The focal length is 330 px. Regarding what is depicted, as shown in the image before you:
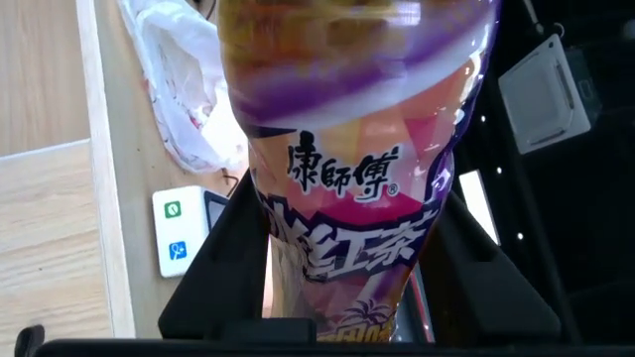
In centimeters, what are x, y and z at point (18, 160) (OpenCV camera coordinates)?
(-28.8, -2.2, 31.6)

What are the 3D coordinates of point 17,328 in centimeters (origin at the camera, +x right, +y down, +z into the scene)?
(-25.9, 12.7, 28.6)

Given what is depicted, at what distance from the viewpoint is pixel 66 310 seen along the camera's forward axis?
0.941 ft

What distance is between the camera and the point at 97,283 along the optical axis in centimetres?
29.0

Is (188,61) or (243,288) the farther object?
(188,61)

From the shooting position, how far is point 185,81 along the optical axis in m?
0.629

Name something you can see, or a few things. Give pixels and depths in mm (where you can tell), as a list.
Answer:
- scanner [184, 233]: 356 mm
- tea bottle [367, 149]

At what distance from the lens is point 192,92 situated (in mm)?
652

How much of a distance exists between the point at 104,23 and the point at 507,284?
0.455 metres

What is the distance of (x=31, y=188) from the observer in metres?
0.310

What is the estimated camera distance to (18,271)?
296 mm

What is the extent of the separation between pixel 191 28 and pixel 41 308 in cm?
45.8

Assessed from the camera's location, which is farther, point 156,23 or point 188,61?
point 188,61

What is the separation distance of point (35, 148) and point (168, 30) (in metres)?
0.308

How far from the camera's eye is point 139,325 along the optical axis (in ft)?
0.990

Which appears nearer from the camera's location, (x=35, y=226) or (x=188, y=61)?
(x=35, y=226)

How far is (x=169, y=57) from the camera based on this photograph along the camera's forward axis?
1.849ft

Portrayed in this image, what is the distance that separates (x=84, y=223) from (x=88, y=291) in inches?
2.38
